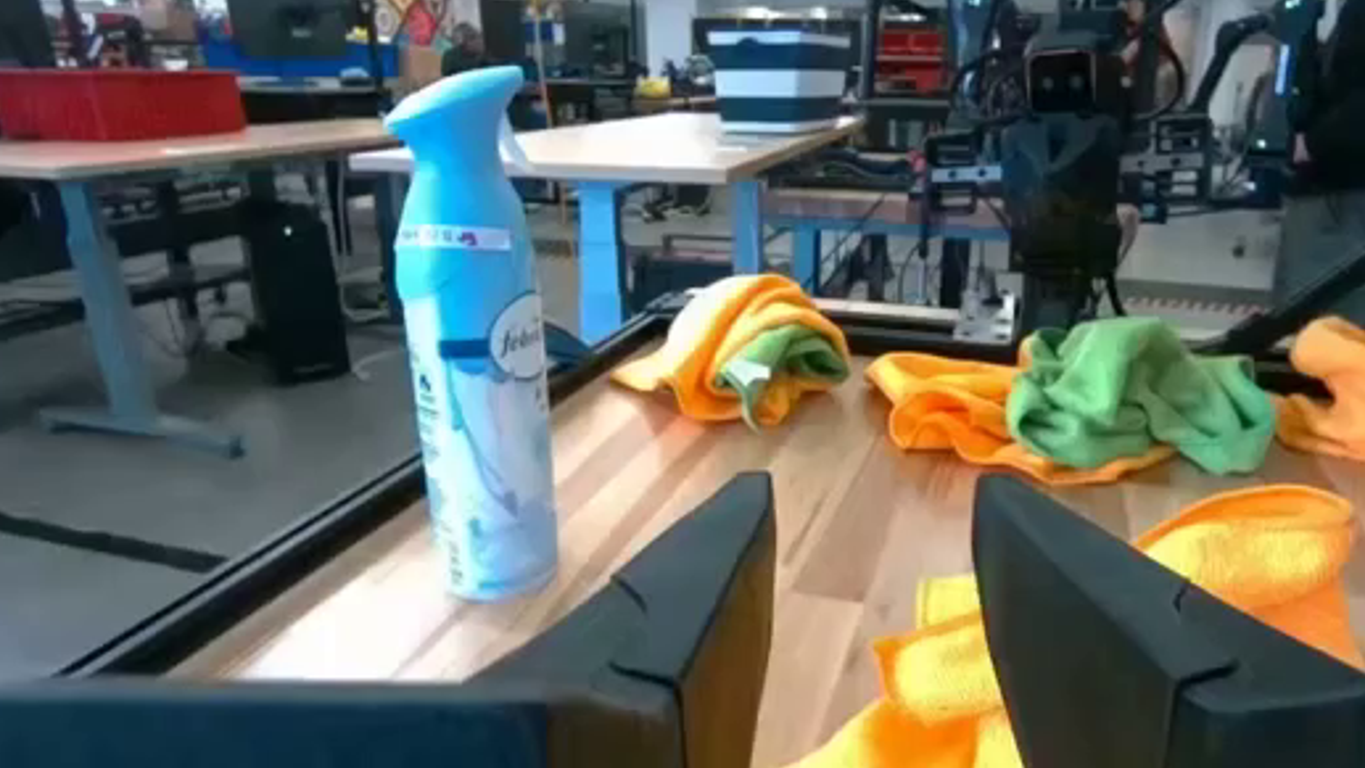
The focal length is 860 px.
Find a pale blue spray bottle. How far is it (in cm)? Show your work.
Position in the image: (471, 336)
Edge pixels: (451, 78), (494, 599)
Apparent span = √((494 − 451)² + (599 − 78)²) = 523 px
Real span ≈ 23.7 cm
Distance from the camera = focal length × real span / apparent span = 860 × 23.7 / 523 = 39.0 cm
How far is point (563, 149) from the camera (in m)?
1.80
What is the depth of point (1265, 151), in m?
1.68
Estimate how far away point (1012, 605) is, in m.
0.09
